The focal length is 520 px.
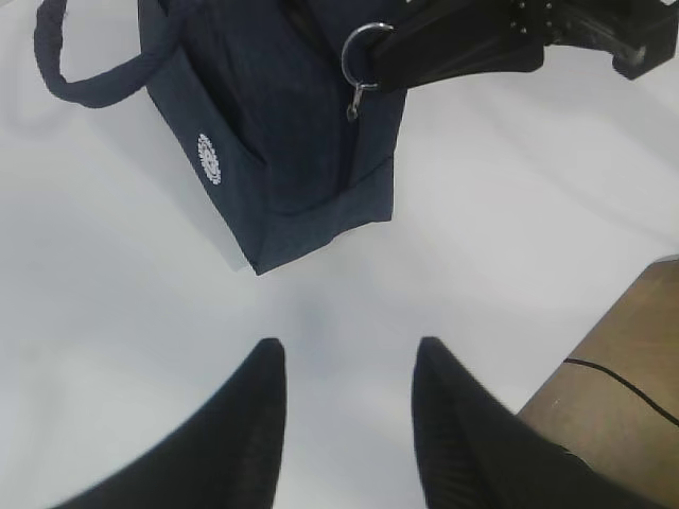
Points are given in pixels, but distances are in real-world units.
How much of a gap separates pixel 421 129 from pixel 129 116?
0.830 ft

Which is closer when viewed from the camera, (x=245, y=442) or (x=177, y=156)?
(x=245, y=442)

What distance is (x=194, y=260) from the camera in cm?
40.4

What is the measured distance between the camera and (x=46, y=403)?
358 mm

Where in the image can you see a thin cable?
(621,380)

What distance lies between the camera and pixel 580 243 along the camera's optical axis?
43.4cm

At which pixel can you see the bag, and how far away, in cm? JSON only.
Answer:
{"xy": [286, 127], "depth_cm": 26.4}

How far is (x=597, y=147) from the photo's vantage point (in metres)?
0.472

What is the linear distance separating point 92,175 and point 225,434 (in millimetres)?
401

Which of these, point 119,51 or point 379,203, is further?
point 119,51

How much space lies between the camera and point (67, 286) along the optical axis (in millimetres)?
390

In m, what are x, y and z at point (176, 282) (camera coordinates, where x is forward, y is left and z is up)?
(0.397, 0.124, -0.034)

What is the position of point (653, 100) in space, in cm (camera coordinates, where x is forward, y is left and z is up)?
(49.7, -29.6, 13.0)

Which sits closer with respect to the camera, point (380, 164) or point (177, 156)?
point (380, 164)

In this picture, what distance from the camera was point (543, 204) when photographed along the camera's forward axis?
445mm

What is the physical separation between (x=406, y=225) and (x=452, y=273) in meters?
0.053

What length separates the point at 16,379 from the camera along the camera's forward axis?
362 mm

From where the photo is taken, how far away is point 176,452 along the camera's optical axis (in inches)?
2.92

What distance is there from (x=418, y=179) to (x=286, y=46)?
0.220 meters
